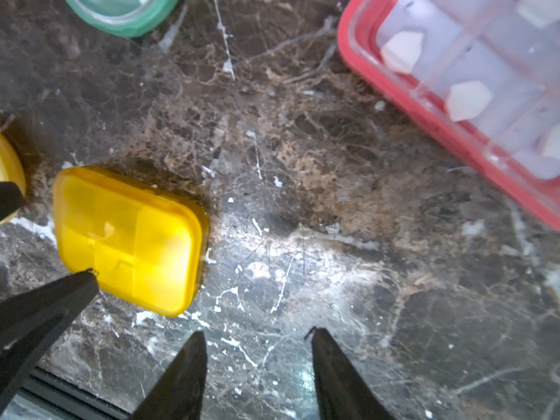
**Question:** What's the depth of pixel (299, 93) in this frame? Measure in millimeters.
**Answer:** roughly 113 millimeters

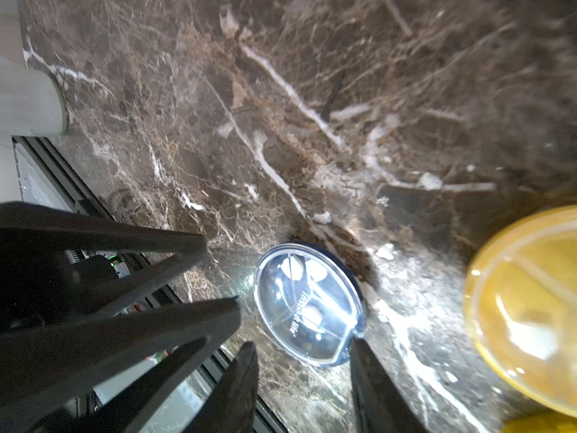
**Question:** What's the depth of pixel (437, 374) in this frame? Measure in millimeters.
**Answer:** roughly 128 millimeters

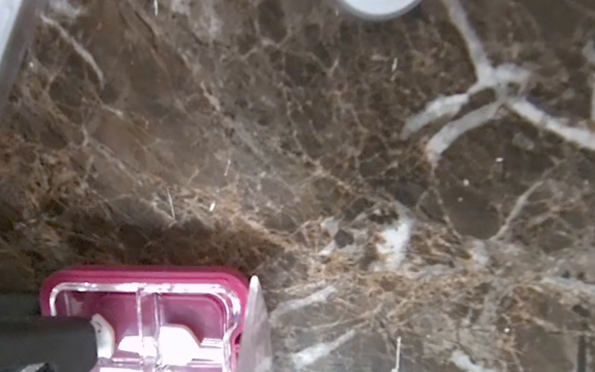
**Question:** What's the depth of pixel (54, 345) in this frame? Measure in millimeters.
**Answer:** roughly 128 millimeters

